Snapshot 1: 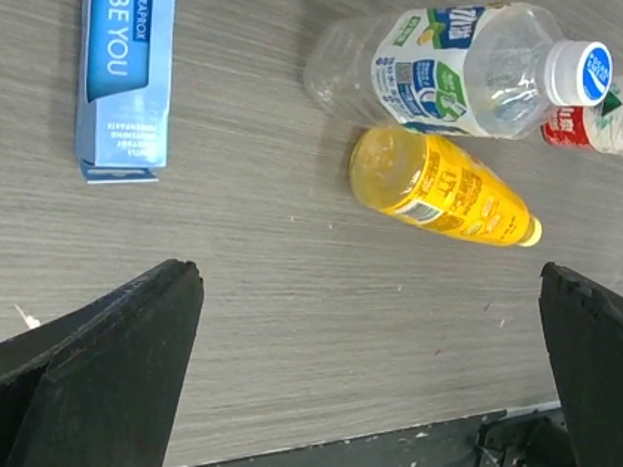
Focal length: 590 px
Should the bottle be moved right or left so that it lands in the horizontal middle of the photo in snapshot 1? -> left
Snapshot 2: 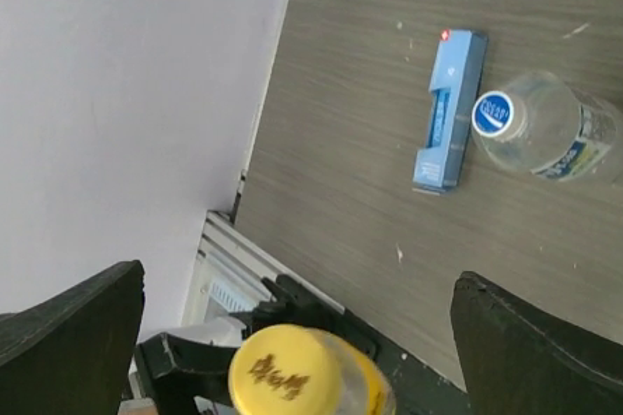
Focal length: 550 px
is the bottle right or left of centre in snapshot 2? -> right
